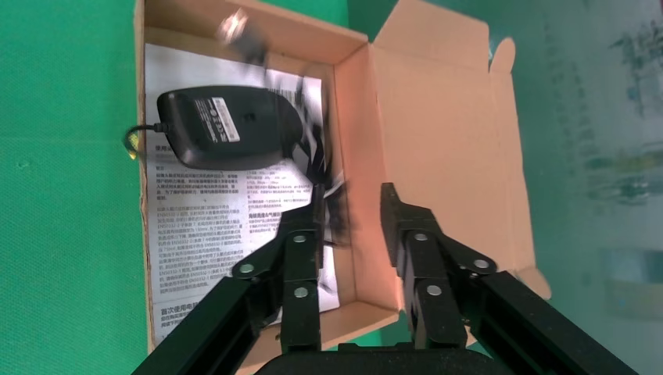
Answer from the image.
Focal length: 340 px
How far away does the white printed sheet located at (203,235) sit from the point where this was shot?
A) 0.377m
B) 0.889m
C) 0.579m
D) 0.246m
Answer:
D) 0.246m
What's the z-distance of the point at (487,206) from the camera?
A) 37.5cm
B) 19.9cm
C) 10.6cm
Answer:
A) 37.5cm
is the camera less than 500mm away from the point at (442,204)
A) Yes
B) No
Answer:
A) Yes
